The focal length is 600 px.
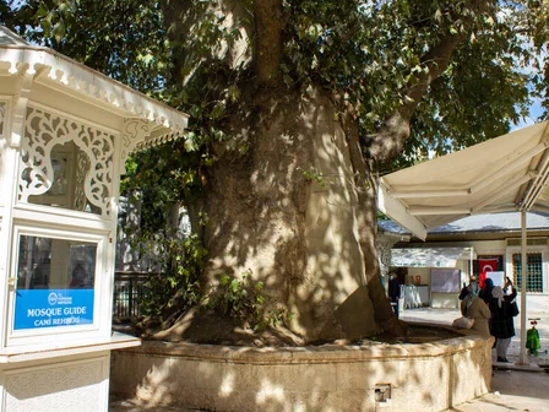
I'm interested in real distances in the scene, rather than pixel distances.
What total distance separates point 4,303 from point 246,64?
5023 mm

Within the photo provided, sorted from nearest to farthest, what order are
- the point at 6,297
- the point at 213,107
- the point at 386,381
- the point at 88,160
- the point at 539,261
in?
1. the point at 6,297
2. the point at 88,160
3. the point at 386,381
4. the point at 213,107
5. the point at 539,261

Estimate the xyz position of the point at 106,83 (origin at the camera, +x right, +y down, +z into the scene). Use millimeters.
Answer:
(-1253, -907, 4504)

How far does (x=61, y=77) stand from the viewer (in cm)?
415

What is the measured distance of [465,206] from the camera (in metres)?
9.77

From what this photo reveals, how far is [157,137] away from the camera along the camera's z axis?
18.7ft

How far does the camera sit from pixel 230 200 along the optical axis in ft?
25.8

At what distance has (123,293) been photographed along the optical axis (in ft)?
34.2

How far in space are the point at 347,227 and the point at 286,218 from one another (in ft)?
3.10

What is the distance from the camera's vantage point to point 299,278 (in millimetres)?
7647

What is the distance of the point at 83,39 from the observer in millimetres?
10168

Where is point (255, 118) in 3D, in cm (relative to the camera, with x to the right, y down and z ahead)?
(-25, -115, 796)

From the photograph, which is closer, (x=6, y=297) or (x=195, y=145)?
(x=6, y=297)

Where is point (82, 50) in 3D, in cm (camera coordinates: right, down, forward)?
(-323, -261, 1021)

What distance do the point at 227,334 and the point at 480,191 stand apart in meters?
4.31

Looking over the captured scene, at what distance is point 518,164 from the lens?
23.4 feet

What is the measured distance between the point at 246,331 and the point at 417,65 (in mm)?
4556

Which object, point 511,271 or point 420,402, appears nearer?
point 420,402

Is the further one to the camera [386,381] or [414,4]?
[414,4]

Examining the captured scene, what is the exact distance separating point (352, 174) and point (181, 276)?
2.75m

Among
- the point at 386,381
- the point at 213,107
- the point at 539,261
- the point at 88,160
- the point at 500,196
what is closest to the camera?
the point at 88,160

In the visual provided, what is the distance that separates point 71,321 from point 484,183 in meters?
5.41

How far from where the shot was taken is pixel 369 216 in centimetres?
887
